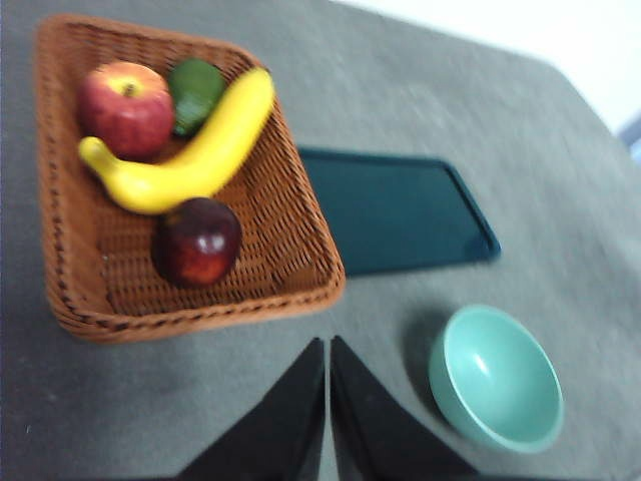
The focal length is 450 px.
Question: Where in the image do you see a red apple, and how far from the camera (in centimeters)? Not visible? Then just say missing.
Answer: <127, 106>, 33 cm

Question: Which is more close to camera, the yellow banana near <185, 150> or the spot at pixel <177, 407>? Not visible? Then just say missing.
Answer: spot at pixel <177, 407>

Question: How far does the spot at pixel <252, 118> sit from the spot at pixel <476, 152>, in centimeters?
Answer: 40

Question: Where in the image can you see the brown wicker basket? Not visible? Then just say missing.
Answer: <301, 216>

Question: Find the green fruit and give the pixel. Not visible? Then just say missing.
Answer: <193, 87>

Question: Work out how far the spot at pixel <186, 157> is from the camera's viewpoint. (Unit: centimeters)
Answer: 36

